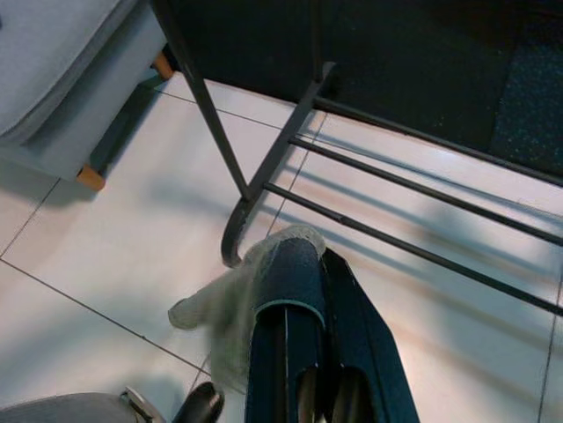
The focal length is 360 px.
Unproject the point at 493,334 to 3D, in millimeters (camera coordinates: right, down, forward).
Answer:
(366, 220, 607)

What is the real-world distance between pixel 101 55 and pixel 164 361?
57.4 cm

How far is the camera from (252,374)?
0.064 metres

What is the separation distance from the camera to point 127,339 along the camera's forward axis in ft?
2.293

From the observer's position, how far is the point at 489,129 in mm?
754

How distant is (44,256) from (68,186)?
17.4 cm

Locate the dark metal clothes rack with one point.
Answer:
(264, 176)

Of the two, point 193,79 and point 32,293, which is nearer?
point 193,79

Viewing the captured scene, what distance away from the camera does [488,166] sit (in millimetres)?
724

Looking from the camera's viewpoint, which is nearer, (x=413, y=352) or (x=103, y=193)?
(x=413, y=352)

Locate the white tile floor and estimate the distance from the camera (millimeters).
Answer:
(106,263), 769 millimeters

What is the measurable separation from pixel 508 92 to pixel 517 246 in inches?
13.94

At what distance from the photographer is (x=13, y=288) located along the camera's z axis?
0.782m

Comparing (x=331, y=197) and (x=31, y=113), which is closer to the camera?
(x=31, y=113)

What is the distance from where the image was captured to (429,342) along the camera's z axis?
0.614 m

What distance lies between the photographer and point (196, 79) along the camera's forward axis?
385 millimetres

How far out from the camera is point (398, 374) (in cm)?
6.5

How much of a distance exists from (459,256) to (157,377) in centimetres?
61.0

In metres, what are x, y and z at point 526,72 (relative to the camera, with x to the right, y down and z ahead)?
(0.551, -0.299, 0.791)
